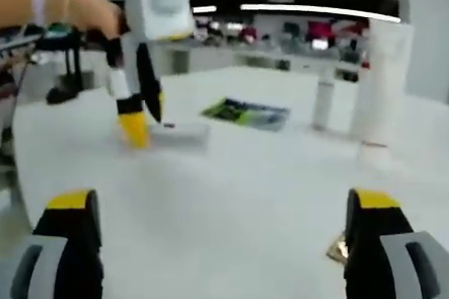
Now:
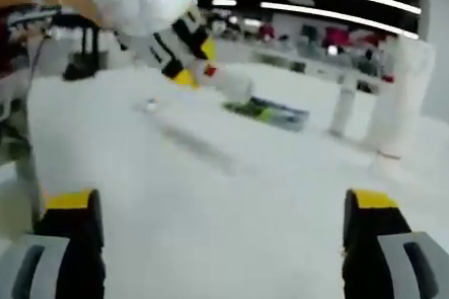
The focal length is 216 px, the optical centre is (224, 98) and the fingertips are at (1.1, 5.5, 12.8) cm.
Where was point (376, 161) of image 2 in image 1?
[361, 152]
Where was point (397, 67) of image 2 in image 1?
[372, 53]
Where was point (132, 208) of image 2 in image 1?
[124, 219]
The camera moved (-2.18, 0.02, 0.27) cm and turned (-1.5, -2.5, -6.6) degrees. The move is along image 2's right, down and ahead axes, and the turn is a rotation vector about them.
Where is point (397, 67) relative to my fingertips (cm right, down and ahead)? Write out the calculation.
Match in image 1: (372, 53)
Lens distortion: too large to triangulate
Estimated depth: about 19.8 cm
Right of the camera: about 21.2 cm
Down from the camera: about -3.9 cm
From the fingertips = (right, down, depth) - fingertips = (21.2, -3.9, 19.8) - (1.1, 5.5, 12.8) = (20.1, -9.4, 7.0) cm
Between the fingers? no
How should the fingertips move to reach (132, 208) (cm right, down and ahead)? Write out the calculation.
Match in image 1: (124, 219)
Lens distortion: too large to triangulate
Estimated depth: about 14.6 cm
Right of the camera: about -7.4 cm
Down from the camera: about 8.8 cm
From the fingertips = (right, down, depth) - fingertips = (-7.4, 8.8, 14.6) - (1.1, 5.5, 12.8) = (-8.5, 3.3, 1.8) cm
Between the fingers? no
